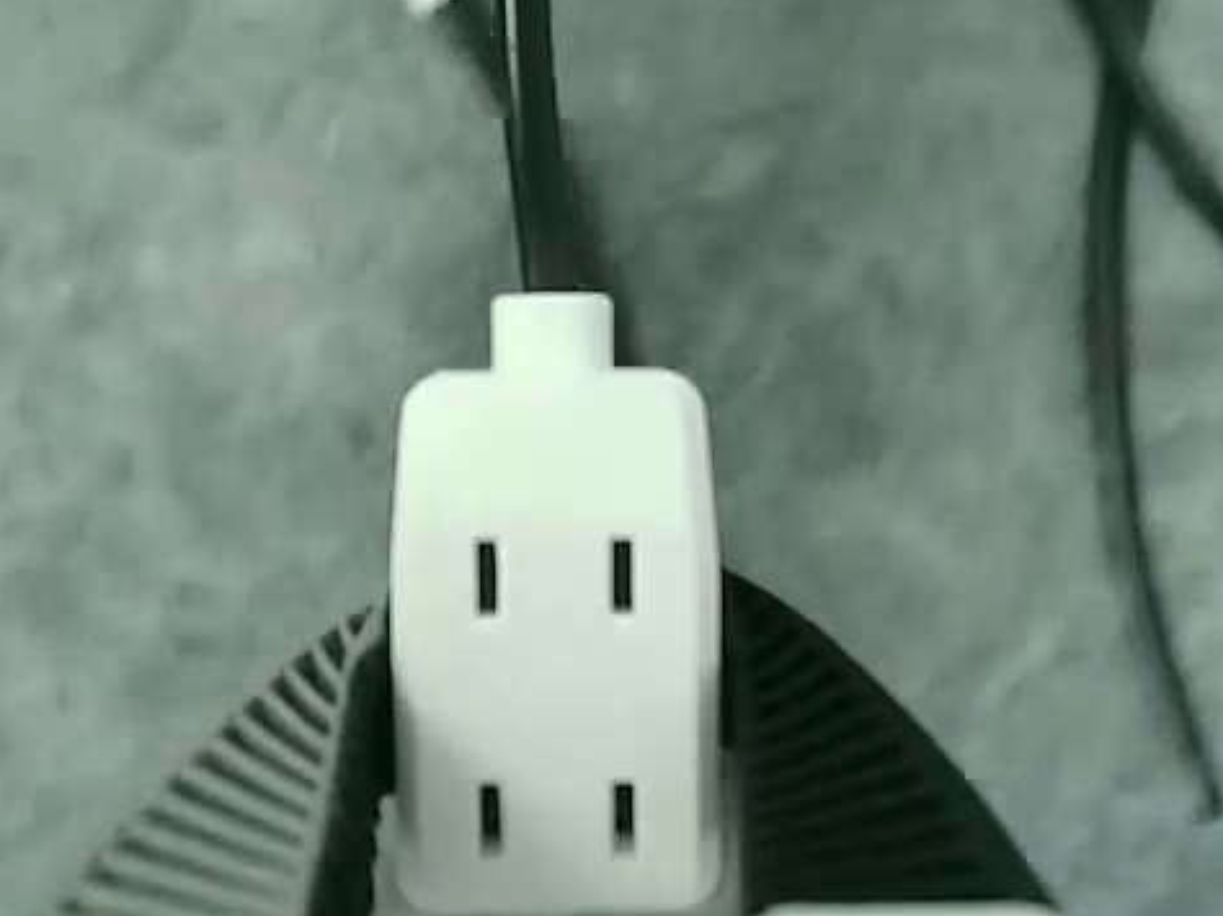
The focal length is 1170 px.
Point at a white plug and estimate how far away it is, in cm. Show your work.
Position in the image: (553, 556)
Endpoints: (551, 295), (557, 911)
Size in pixels = sqrt((557 - 551)**2 + (911 - 295)**2) = 616 px
Actual size ~ 5.2 cm
Depth = focal length * actual size / size in pixels = 1170 * 5.2 / 616 = 9.9 cm
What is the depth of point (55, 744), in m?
0.138
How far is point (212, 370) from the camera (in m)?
0.129
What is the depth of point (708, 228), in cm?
12.1
